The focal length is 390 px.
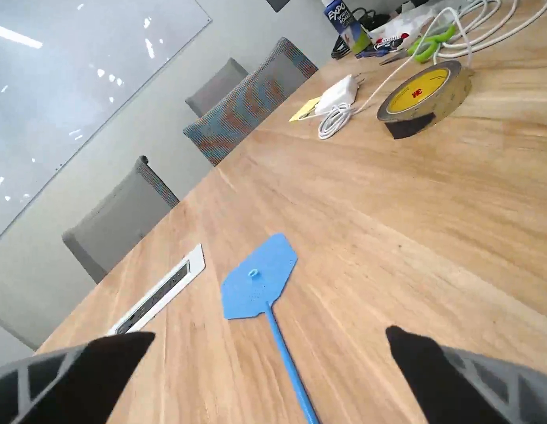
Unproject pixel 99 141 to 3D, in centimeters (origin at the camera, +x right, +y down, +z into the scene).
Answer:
(-122.7, -50.9, 267.2)

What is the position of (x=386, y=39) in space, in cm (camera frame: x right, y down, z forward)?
(23.9, -36.7, 80.8)

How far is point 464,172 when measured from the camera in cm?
32.2

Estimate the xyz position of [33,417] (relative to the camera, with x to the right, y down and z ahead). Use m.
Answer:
(-0.044, 0.037, 0.062)

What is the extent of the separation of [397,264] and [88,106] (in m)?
2.800

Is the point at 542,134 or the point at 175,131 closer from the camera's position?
the point at 542,134

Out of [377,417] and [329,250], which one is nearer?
[377,417]

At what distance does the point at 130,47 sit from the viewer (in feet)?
8.512

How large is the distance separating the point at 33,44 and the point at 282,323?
291.8 cm

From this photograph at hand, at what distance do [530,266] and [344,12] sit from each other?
82.4cm

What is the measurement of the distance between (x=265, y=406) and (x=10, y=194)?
298.2 centimetres

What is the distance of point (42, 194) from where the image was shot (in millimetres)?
2638

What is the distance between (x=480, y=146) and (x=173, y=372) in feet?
1.271

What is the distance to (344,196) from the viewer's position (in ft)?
1.448

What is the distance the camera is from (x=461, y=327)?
21.6cm

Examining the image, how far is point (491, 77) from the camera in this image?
408 millimetres

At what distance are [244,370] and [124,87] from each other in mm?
2717

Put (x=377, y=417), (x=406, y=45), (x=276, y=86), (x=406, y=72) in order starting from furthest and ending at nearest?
(x=276, y=86)
(x=406, y=45)
(x=406, y=72)
(x=377, y=417)

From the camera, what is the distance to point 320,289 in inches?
13.37

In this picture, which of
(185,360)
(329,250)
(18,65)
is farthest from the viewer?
(18,65)

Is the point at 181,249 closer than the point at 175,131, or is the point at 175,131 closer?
the point at 181,249

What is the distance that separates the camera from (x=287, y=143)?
0.789 metres

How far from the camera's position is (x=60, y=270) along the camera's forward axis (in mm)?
2783
